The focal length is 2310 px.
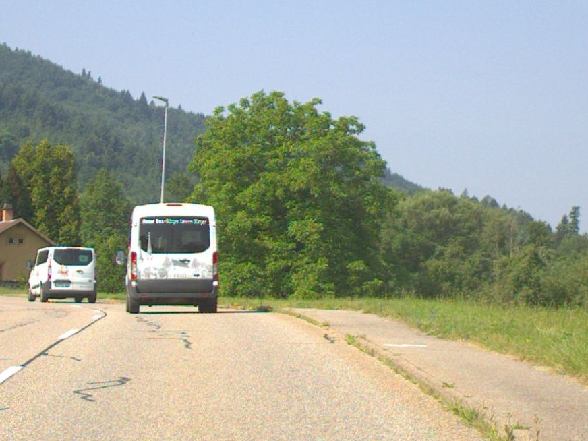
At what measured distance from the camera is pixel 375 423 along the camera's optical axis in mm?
16510

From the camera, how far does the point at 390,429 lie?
52.7ft

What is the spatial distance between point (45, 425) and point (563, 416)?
3632mm

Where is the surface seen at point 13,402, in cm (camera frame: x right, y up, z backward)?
(-224, -144, -1841)

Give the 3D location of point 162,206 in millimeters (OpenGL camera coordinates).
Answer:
(-2907, 306, -51086)

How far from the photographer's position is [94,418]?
16.9 m

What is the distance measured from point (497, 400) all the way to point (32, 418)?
140 inches

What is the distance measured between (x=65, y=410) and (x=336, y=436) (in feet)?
9.55

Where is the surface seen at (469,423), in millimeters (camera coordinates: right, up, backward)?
(1247, -1432, -16448)

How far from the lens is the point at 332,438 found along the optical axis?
50.2 feet

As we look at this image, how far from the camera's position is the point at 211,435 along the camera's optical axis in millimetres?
15629

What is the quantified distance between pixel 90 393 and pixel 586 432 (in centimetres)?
576

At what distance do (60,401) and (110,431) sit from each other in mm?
2859

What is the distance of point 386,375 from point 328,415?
497 cm

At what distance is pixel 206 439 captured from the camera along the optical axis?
1521cm

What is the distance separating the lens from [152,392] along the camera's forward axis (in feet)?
64.4

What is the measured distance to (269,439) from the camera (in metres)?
15.3

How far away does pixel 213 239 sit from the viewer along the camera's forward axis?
50854 mm
